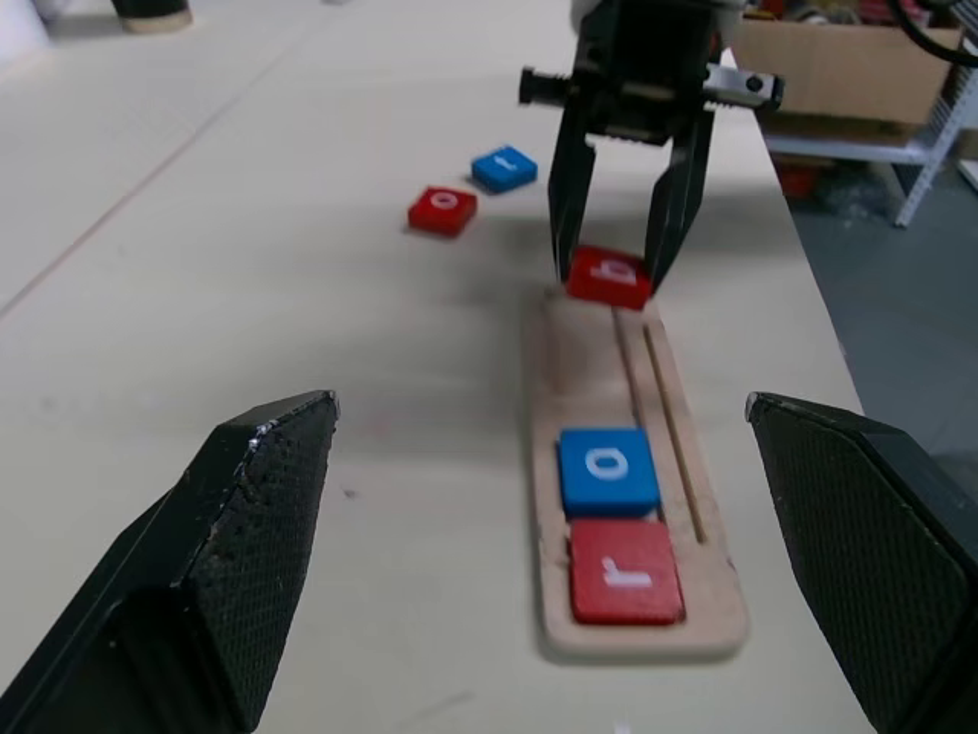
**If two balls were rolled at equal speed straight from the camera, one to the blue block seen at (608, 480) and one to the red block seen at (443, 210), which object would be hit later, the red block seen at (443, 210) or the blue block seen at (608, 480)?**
The red block.

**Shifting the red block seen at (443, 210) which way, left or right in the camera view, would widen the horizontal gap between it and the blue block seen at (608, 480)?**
Left.

